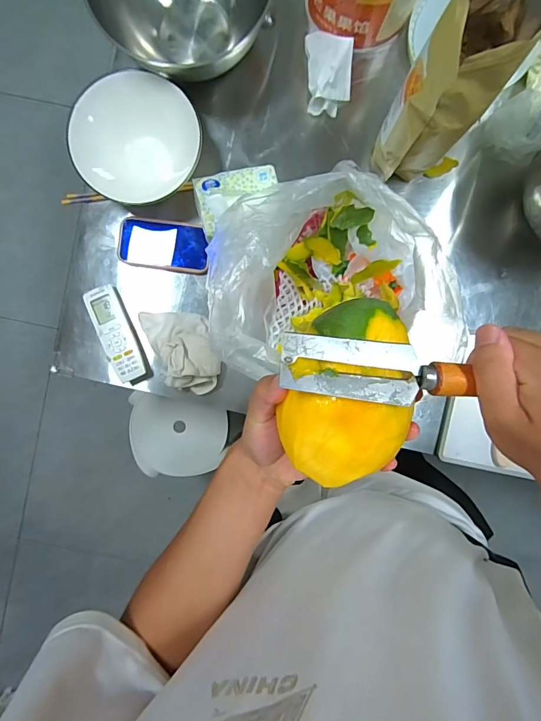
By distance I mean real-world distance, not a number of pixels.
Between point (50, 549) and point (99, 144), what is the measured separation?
5.329 ft

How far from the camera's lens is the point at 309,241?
0.587m

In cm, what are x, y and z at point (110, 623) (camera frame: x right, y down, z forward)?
(-13.1, 21.5, 32.1)

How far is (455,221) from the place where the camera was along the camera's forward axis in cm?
77.7

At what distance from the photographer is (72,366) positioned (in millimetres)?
670

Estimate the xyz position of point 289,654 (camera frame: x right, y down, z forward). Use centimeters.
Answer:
(1.3, 19.7, 26.3)

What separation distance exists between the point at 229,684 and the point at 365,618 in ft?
0.329

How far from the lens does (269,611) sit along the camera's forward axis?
31.7 centimetres

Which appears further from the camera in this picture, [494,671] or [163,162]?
[163,162]

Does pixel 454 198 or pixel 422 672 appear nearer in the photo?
pixel 422 672

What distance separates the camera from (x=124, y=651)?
1.025 feet

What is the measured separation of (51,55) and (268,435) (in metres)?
1.887

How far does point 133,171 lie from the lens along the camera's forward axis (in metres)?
0.639

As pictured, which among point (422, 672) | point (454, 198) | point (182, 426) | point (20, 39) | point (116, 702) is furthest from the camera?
point (20, 39)

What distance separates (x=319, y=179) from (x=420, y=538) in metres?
0.390

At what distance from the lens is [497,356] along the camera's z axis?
243mm

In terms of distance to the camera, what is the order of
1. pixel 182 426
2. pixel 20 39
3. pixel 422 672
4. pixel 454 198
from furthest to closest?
1. pixel 20 39
2. pixel 182 426
3. pixel 454 198
4. pixel 422 672

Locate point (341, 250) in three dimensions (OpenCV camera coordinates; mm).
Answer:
(103, -159, 567)

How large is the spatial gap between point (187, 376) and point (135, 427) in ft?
1.551

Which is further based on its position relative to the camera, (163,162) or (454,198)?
(454,198)

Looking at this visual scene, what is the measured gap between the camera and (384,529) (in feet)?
1.296

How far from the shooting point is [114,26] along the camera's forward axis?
0.585 m

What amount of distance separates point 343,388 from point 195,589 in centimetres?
23.3
